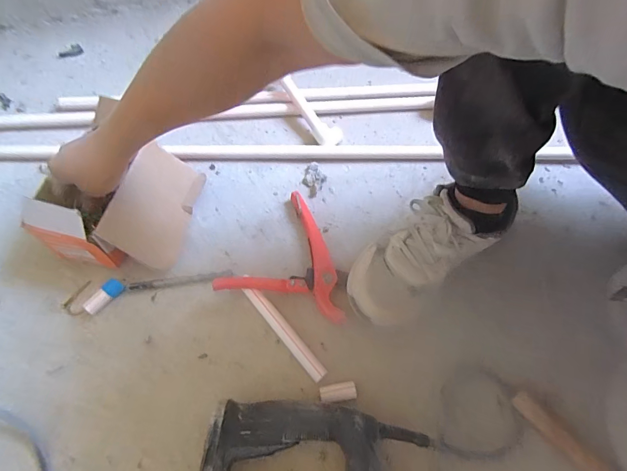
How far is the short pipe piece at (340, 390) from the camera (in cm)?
43.9
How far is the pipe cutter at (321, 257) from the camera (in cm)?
52.1
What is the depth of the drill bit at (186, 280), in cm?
50.4
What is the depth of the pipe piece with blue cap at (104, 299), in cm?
48.6
